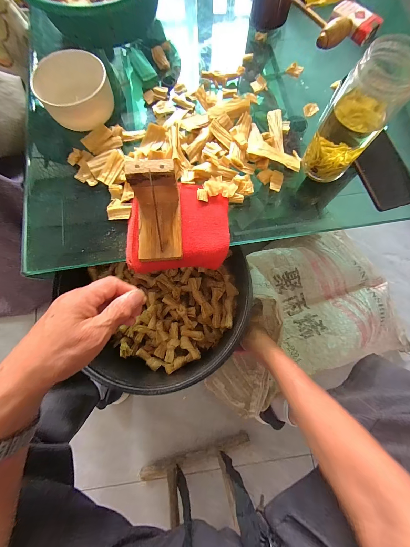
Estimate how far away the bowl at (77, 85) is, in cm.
36.4
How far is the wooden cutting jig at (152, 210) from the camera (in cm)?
30.0
